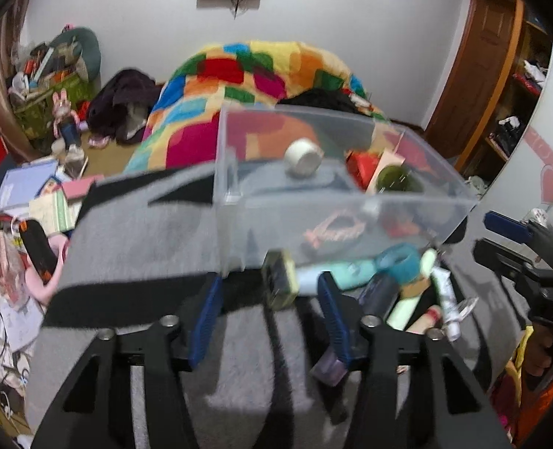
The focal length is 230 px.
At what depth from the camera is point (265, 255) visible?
0.162m

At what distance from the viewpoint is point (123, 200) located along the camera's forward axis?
198 mm

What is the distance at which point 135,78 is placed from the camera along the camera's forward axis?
0.611 m

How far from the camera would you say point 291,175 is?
0.263 m

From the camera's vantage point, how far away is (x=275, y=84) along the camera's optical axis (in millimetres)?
688

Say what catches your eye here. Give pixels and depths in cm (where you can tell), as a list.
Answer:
- small yellow-green tin (280, 282): 14.2 cm
- white tape roll (303, 159): 25.4 cm
- teal tape roll (400, 263): 15.2 cm
- clear plastic bin (345, 210)
- mint tube (355, 274): 16.6 cm
- green can (396, 180): 20.3 cm

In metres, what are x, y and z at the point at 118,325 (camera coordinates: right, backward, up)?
(-0.109, -0.118, -0.071)

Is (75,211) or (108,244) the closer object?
(108,244)

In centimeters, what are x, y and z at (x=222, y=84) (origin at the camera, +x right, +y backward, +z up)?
(-16.3, -59.0, 43.0)

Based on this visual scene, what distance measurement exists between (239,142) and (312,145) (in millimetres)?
85

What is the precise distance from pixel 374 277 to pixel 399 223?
0.048 m

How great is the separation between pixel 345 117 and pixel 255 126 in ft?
0.367

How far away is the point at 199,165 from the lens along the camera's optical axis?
0.255m

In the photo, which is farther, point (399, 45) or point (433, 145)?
point (433, 145)

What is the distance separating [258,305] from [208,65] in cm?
76.1

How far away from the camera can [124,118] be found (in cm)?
64.1

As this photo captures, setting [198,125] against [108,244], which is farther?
[198,125]

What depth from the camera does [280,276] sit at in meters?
0.145
